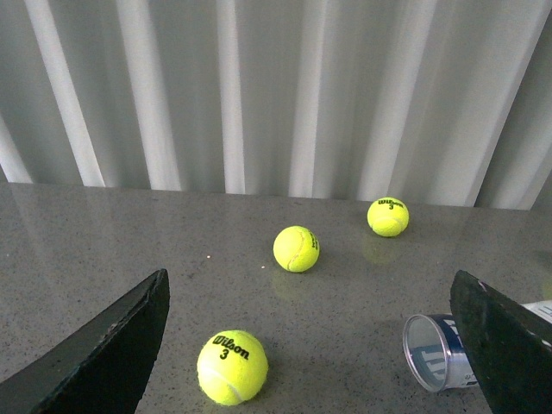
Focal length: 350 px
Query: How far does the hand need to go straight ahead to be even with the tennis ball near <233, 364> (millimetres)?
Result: 123 mm
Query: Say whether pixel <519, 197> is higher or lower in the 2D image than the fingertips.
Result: Higher
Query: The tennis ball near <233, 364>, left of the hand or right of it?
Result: Left
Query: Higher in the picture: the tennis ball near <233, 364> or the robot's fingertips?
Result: The robot's fingertips
